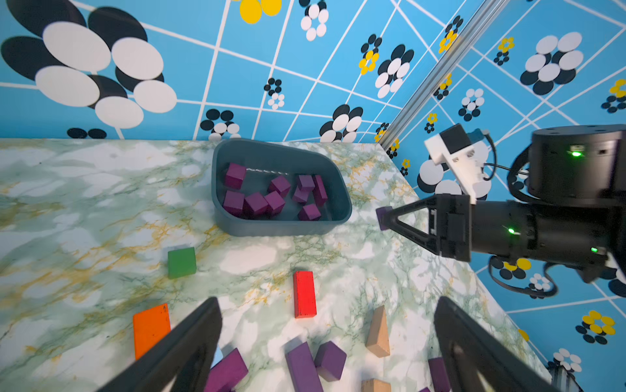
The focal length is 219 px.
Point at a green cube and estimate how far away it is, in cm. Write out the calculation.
Location: (182, 262)
Endpoints: (179, 249), (183, 275)
Apparent size = √((183 − 179)² + (275 − 249)²) = 26 px
True size ≈ 3.3 cm
Distance = focal length × true size / apparent size = 219 × 3.3 / 26 = 27.8 cm
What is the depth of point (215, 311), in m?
0.093
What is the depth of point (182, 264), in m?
0.283
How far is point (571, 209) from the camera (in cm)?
20.5
